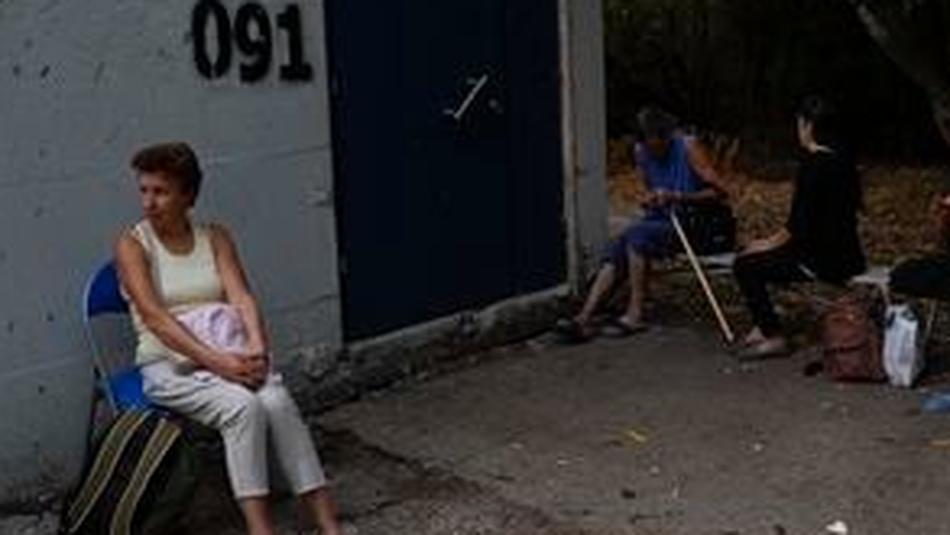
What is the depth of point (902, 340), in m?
5.770
